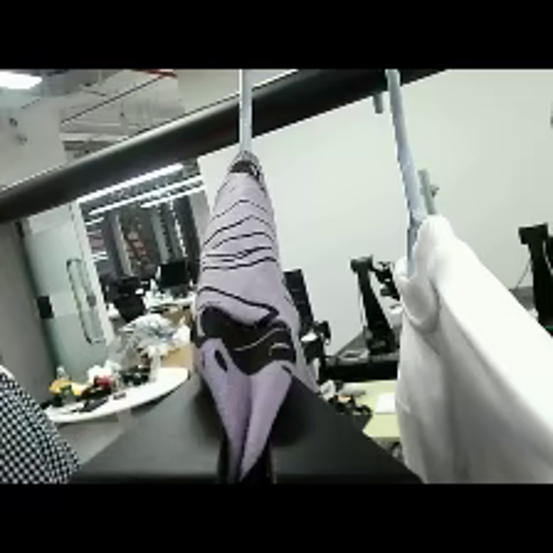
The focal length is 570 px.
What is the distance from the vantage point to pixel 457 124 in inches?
104.54

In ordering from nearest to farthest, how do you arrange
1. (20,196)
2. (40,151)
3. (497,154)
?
(20,196), (497,154), (40,151)

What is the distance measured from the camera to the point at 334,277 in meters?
3.208

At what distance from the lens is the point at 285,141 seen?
10.614 ft

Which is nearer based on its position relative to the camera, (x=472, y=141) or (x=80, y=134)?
(x=472, y=141)

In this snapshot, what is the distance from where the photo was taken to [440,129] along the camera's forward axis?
2.692 meters

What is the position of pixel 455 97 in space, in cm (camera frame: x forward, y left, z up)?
(264.6, -100.6, 97.2)

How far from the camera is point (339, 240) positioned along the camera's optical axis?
124.71 inches

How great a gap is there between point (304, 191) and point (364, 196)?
337 mm

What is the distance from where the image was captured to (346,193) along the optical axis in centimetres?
311.6

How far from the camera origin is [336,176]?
123.02 inches

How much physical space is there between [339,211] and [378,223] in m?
0.228

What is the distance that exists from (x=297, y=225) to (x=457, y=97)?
104.9cm

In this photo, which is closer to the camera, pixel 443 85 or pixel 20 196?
pixel 20 196

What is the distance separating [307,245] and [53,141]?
9.474 feet

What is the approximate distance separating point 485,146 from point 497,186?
0.627ft

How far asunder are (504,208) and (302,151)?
1124mm

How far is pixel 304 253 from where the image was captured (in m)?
3.262

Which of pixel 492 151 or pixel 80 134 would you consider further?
pixel 80 134

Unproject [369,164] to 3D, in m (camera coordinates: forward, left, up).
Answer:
(3.051, -0.697, 0.765)

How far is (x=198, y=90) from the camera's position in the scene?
3.637 m

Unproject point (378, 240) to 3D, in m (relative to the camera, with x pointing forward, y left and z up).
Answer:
(3.087, -0.760, 0.356)

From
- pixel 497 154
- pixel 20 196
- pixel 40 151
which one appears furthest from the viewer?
pixel 40 151
